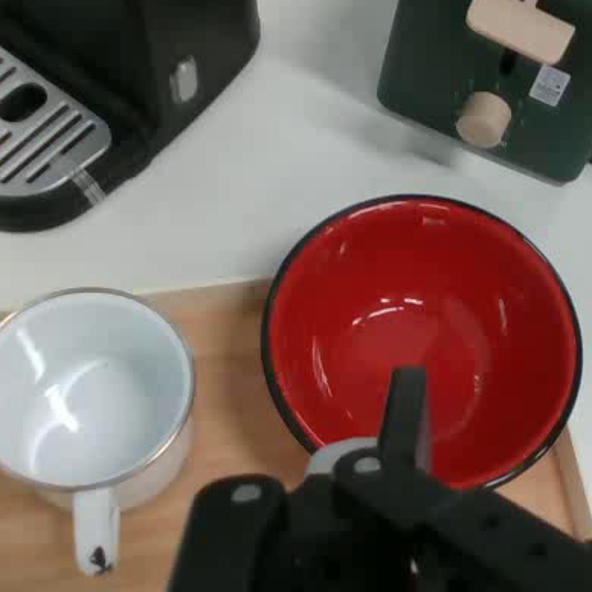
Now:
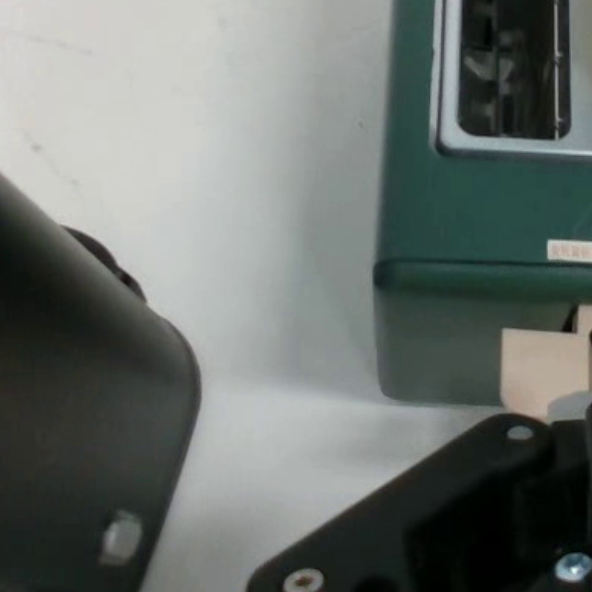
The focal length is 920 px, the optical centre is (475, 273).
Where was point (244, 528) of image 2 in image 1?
[253, 139]
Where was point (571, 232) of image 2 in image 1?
out of view
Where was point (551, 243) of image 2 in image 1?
out of view
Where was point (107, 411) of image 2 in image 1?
out of view
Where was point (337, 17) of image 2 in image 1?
out of view
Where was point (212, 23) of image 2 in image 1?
out of view
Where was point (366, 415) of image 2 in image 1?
[359, 110]
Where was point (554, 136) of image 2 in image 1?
out of view
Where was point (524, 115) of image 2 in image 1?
out of view
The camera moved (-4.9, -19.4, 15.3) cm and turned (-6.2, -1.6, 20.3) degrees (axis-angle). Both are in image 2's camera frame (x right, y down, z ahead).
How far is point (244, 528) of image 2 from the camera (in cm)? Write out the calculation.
Match in image 1: (253, 139)
Lens distortion: small
Without the rotation = (253, 139) rotated by (6.2, 1.6, -20.3) degrees = (226, 121)
Parallax in y = 121 - 528 = -407 px
Pixels from centre = 121 - 273 = -152 px
Depth = (focal length * move down - pixels from centre * move ahead) / parallax = (920 * (-19.4) - (-152) * 15.3) / (-407) = (-17848 - (-2325.6)) / (-407) = -15522.4 / (-407) = 38.1 cm
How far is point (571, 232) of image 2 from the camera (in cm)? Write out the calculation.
Match in image 1: out of view, so can't triangulate
Depth by eye ~ 26.6 cm
